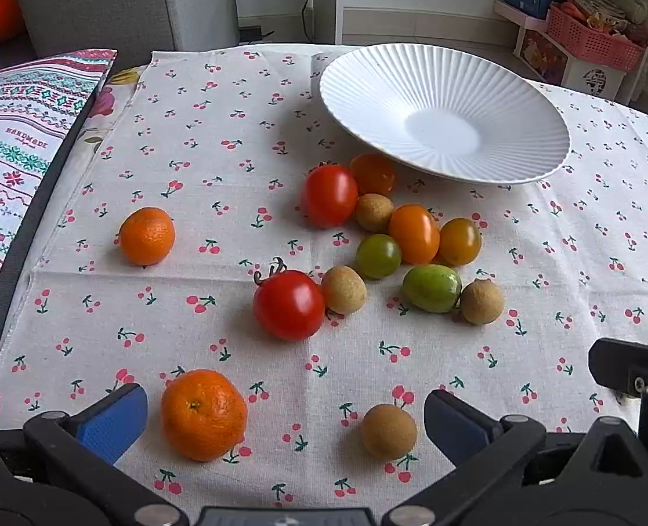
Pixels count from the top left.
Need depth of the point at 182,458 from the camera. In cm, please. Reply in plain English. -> The camera is separated from the point at 182,458 by 19.0 centimetres.
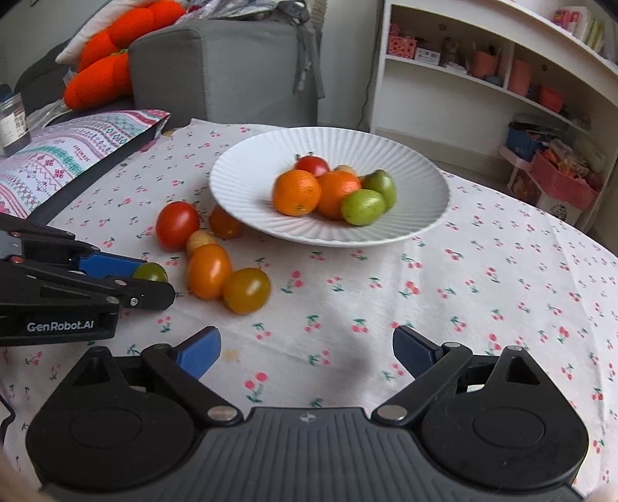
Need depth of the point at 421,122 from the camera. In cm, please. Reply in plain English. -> The camera is separated from the point at 421,122 by 112.2 centimetres.
